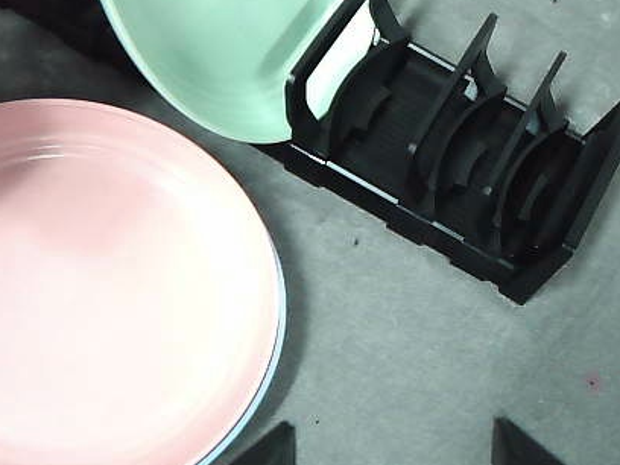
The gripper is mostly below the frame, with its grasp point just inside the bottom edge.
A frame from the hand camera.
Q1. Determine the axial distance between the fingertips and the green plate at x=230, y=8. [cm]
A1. 29.7 cm

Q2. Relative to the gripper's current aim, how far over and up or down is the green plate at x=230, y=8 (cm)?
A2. left by 8.8 cm / up by 7.4 cm

